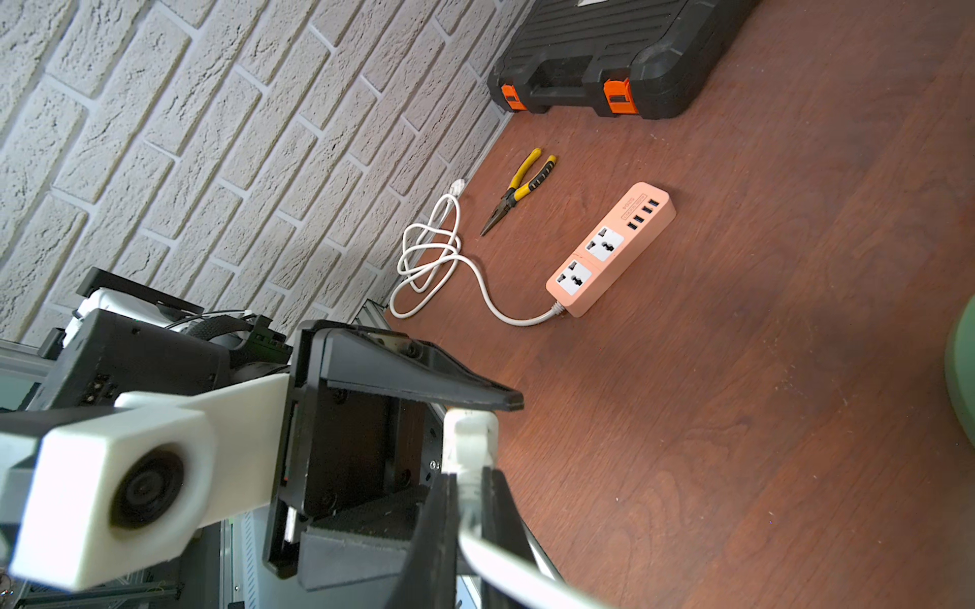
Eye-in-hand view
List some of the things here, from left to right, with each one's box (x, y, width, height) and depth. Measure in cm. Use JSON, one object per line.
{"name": "yellow black pliers", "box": [481, 148, 76, 88], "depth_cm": 56.0}
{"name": "black plastic tool case", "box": [488, 0, 269, 119], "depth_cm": 39.6}
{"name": "orange power strip", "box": [546, 182, 130, 135], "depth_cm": 38.2}

